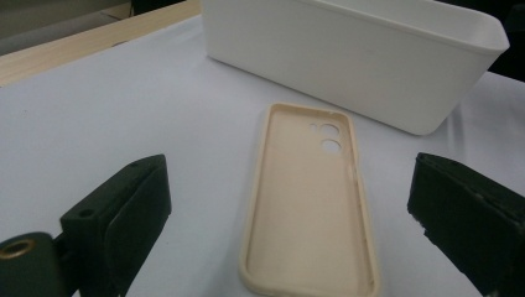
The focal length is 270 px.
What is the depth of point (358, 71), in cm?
24.1
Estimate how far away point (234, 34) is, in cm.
27.5
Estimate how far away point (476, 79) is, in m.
0.210
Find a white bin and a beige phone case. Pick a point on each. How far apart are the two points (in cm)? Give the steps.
White bin: pixel (364, 52), depth ≈ 22.8 cm
Beige phone case: pixel (310, 204), depth ≈ 19.2 cm
Difference across the image ≈ 13.3 cm
Depth difference = 22.8 − 19.2 = 3.6 cm
Total distance = √(difference across the image² + depth difference²) = √(13.3² + 3.6²) = 13.8 cm
